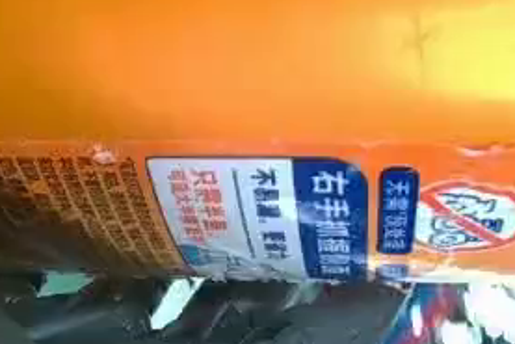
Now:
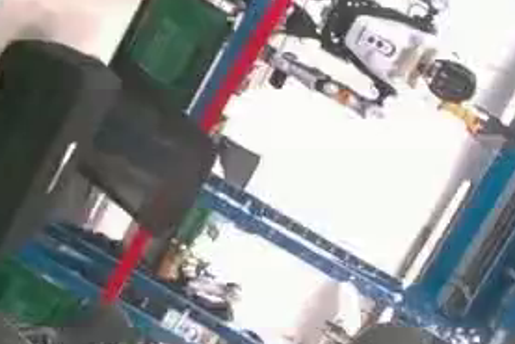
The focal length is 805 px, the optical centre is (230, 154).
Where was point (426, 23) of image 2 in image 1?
out of view
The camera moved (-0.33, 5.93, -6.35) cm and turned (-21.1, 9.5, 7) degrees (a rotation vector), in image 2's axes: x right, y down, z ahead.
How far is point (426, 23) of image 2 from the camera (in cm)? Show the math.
Match in image 1: out of view, so can't triangulate
Depth ≈ 309.5 cm
